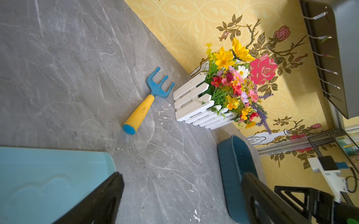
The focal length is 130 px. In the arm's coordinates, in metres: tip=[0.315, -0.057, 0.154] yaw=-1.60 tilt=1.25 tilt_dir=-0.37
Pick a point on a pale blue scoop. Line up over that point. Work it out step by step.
Pale blue scoop: at (48, 174)
Going straight down, the gripper lands at: (106, 192)
Offset right in the image ≈ -0.070 m
Offset up in the image ≈ 0.013 m
Image right, in the arm's axes = (cos(yaw), sin(yaw)) = (cos(-1.60), sin(-1.60)) = (-0.029, -1.000)
Image up, in the arm's axes = (-sin(yaw), cos(yaw)) = (1.000, -0.029)
Move = offset right × image right + offset up × image up = -0.070 × (-0.029, -1.000) + 0.013 × (1.000, -0.029) = (0.015, 0.070) m
New position = tip + move = (0.315, -0.057) + (0.015, 0.070) = (0.330, 0.013) m
Distance to move = √(0.015² + 0.070²) = 0.072 m
Lined up to begin with (within 0.02 m)? 0.072 ≥ 0.02, so no
